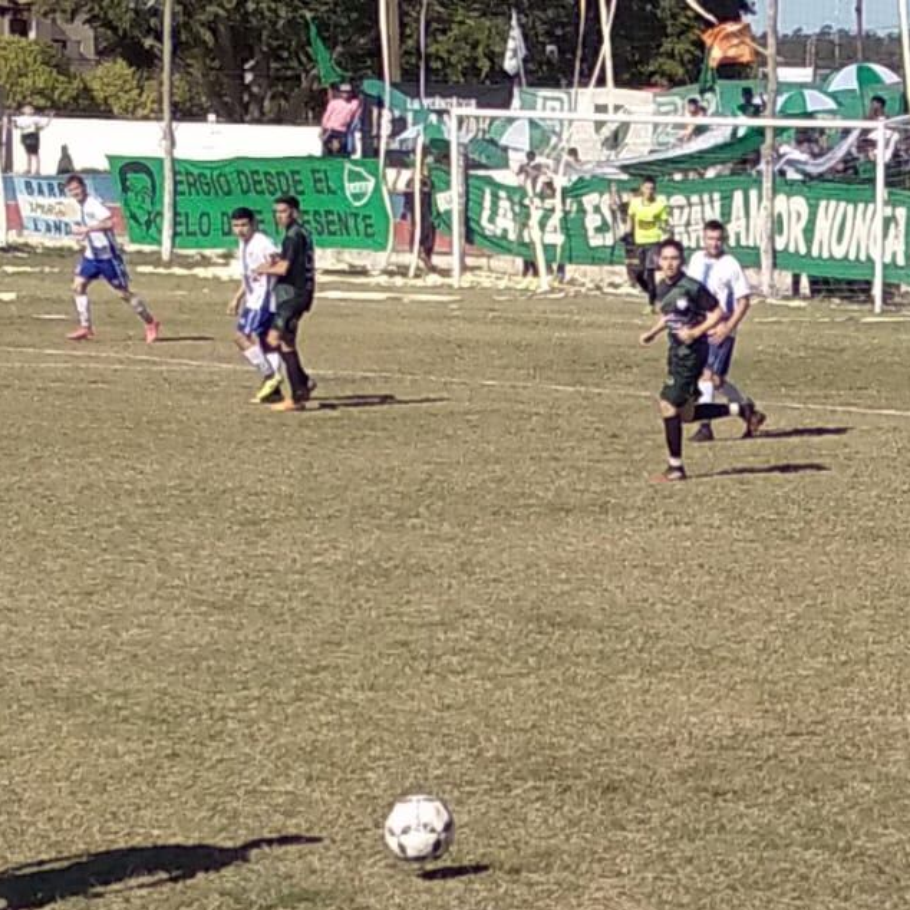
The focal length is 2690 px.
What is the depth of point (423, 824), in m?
9.52
